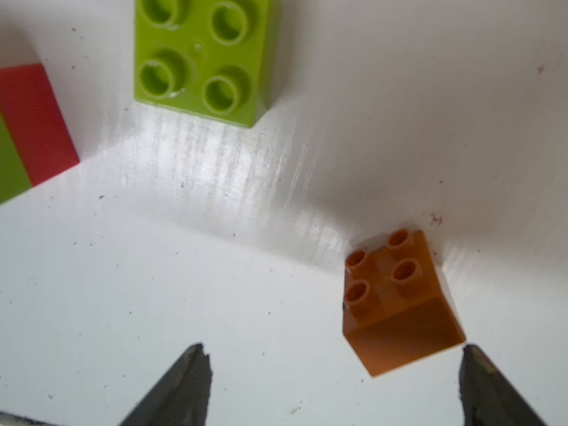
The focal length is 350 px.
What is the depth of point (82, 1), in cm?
10.0
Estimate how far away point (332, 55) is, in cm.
10.6
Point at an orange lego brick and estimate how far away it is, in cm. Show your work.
Pixel: (401, 303)
Endpoints: (342, 321), (442, 282)
Size in the image = √((442 − 342)² + (321 − 282)²) = 107 px
Actual size ≈ 3.1 cm
Distance from the camera = focal length × actual size ÷ size in the image = 350 × 3.1 ÷ 107 = 10.1 cm
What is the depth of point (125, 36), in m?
0.104
